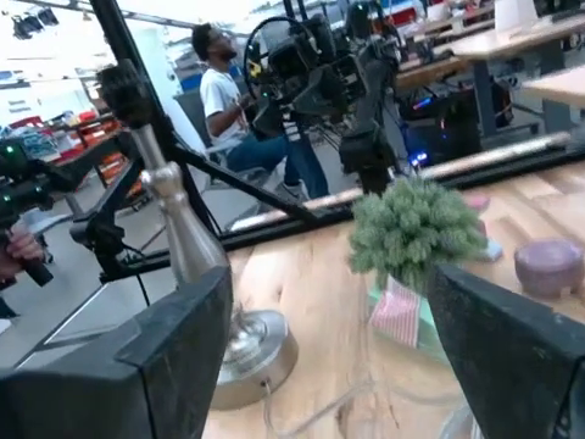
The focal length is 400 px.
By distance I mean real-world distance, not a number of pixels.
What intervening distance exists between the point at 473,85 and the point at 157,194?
2542 millimetres

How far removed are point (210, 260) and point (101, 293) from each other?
269.2cm

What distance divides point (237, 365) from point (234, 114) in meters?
2.116

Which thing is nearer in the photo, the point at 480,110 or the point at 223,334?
the point at 223,334

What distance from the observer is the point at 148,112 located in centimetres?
36.6

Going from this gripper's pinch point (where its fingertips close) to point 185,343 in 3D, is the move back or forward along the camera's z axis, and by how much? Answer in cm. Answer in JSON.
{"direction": "back", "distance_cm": 3.8}

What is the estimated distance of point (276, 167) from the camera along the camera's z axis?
2441 millimetres

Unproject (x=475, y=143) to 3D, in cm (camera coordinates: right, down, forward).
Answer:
(115.4, -48.0, 244.8)

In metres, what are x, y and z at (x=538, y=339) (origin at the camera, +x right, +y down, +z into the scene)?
(0.041, 0.020, 0.065)

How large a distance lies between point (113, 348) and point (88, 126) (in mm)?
4869

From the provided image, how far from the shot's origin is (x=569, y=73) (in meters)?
0.959

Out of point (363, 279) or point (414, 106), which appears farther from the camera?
point (414, 106)

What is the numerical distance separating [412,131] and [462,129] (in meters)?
0.297

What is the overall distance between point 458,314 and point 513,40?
2002 mm

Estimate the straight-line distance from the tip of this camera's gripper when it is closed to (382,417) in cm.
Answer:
28.0

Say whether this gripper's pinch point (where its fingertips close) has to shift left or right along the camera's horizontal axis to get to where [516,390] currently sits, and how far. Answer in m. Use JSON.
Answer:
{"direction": "right", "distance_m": 0.030}

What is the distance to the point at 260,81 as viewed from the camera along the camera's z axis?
569 millimetres

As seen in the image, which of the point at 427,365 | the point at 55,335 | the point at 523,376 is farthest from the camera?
the point at 55,335

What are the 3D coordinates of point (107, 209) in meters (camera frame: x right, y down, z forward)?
(-0.400, -0.023, 0.853)

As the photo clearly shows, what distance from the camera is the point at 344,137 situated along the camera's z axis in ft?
2.214

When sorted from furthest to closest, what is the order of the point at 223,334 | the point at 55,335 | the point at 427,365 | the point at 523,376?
the point at 55,335, the point at 427,365, the point at 223,334, the point at 523,376

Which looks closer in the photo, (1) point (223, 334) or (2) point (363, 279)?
(1) point (223, 334)

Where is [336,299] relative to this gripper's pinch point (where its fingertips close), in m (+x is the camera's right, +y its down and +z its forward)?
(0.048, 0.089, 0.417)

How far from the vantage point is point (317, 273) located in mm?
606

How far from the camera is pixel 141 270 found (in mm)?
856

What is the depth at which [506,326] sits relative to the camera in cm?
7.4

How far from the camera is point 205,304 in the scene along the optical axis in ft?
0.265
